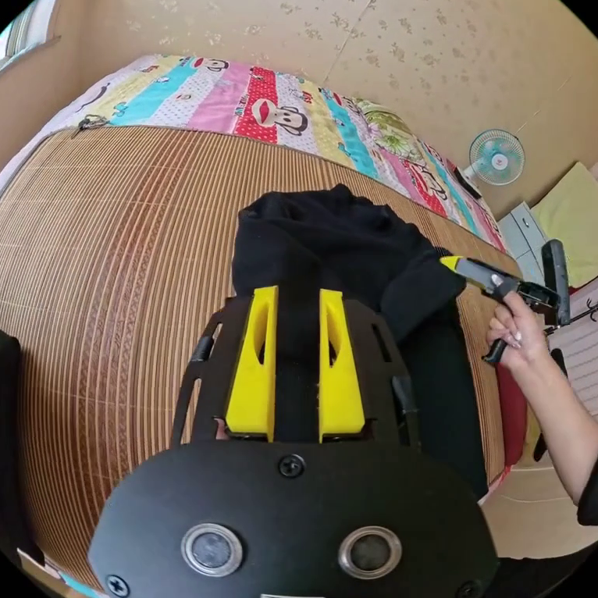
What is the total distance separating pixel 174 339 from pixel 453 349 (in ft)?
1.688

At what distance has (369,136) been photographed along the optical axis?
768 mm

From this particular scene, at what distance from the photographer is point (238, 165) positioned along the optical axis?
1.252ft

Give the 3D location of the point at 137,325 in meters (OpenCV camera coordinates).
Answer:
(-0.195, 0.033, 0.223)

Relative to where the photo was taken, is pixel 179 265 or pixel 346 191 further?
pixel 346 191

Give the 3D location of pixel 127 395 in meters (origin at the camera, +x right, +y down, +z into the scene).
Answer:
(-0.194, 0.110, 0.191)

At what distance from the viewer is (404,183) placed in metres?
0.695

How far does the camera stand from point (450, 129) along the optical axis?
0.987m

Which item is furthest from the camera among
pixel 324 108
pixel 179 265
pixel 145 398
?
pixel 324 108

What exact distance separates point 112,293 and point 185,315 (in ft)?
0.349

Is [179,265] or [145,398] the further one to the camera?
[179,265]

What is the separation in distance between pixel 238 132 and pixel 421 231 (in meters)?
0.566

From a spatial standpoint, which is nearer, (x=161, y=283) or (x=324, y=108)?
(x=161, y=283)

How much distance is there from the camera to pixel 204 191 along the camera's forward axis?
1.080ft

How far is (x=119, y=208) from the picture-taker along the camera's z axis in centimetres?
26.0

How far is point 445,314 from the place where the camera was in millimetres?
419

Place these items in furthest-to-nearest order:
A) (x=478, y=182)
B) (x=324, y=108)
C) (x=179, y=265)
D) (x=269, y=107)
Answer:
(x=478, y=182)
(x=324, y=108)
(x=269, y=107)
(x=179, y=265)

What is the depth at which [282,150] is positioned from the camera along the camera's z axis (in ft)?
1.495

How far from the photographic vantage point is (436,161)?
1.037 metres

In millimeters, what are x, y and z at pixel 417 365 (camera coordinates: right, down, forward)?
(206, 117, 343)

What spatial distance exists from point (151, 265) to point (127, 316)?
0.247 ft

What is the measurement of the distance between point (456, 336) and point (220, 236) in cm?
51.7

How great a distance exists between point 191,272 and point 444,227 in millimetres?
792
